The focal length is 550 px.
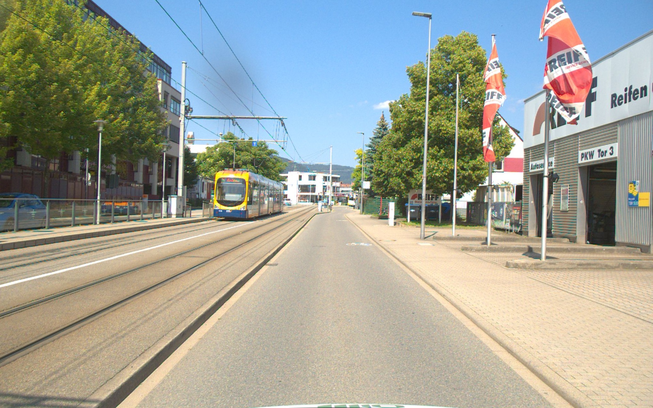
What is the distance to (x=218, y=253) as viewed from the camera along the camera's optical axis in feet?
47.2

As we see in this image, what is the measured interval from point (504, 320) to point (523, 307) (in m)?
1.14

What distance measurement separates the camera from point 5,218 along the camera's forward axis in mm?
19678

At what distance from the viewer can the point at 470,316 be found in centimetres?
742

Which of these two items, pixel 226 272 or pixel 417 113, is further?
pixel 417 113

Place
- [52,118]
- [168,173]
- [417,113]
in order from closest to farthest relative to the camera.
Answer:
[52,118]
[417,113]
[168,173]

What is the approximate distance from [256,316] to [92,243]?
416 inches

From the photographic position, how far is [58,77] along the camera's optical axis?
25606mm

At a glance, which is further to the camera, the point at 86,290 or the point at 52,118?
the point at 52,118

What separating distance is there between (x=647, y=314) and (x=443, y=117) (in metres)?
27.3

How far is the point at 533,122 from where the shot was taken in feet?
89.2

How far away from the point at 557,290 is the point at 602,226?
16.5 meters

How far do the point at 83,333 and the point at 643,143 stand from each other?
17.8 m

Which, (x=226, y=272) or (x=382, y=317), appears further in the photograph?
(x=226, y=272)

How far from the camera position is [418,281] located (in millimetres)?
10747

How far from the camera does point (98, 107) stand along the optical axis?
1176 inches

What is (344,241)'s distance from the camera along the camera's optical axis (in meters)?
21.8

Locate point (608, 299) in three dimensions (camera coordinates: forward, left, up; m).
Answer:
(8.53, -4.30, -1.46)

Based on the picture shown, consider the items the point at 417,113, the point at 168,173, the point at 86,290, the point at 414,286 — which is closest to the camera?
the point at 86,290

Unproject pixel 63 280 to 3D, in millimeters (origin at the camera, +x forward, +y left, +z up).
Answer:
(8910, 4361, -1238)

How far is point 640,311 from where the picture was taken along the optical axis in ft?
24.9

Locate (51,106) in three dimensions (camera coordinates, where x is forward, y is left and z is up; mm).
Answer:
(24126, 12300, 3951)

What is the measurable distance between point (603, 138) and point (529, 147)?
7554mm
